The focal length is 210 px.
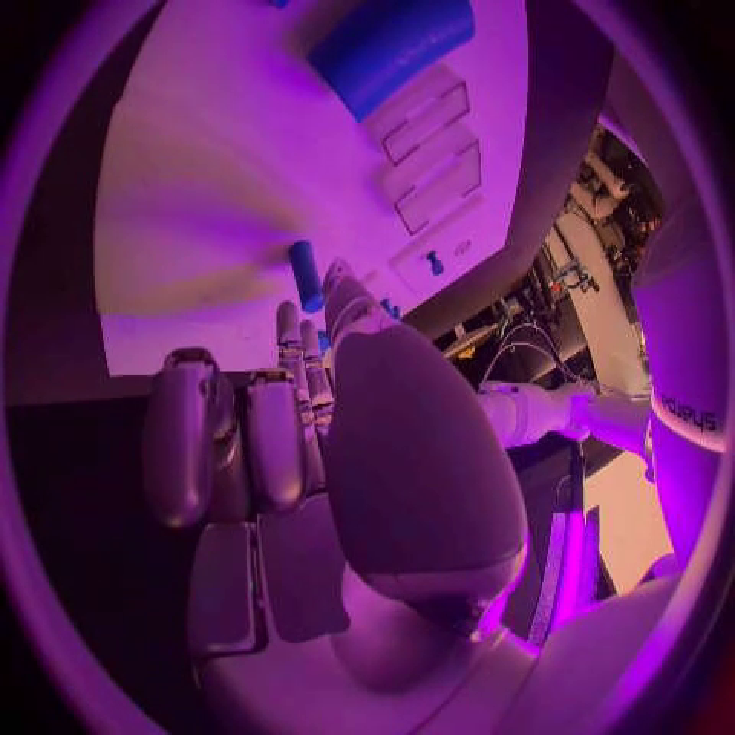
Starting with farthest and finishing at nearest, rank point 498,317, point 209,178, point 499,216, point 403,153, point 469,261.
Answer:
point 498,317
point 469,261
point 499,216
point 403,153
point 209,178

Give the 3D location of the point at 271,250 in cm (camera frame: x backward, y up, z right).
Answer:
(-13.1, 6.8, -6.6)

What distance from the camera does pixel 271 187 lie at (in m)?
0.093

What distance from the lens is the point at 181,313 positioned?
0.127 m

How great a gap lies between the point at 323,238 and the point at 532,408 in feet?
1.474

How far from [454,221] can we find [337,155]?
0.456 ft

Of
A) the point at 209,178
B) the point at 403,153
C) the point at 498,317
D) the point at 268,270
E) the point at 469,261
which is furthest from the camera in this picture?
the point at 498,317

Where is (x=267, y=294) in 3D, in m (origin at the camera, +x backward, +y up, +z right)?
(-0.168, 0.052, -0.085)

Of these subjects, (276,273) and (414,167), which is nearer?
(414,167)

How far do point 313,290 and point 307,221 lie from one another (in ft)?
0.145

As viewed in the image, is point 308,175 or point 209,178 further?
point 308,175

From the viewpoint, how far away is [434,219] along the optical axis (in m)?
0.169

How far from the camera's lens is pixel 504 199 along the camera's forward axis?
0.560ft

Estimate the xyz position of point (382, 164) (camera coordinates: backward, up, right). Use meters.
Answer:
(-0.108, 0.105, 0.013)

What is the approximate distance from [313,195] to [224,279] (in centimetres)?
8.3

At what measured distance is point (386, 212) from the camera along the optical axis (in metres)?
0.146

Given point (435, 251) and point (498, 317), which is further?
point (498, 317)

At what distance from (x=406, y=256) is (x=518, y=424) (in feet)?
1.132

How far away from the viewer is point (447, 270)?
0.266 metres

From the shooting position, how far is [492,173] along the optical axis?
0.134 meters

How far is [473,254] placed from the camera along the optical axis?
10.30 inches

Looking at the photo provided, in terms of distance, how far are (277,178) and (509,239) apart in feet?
1.132

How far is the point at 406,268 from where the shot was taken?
0.225 meters
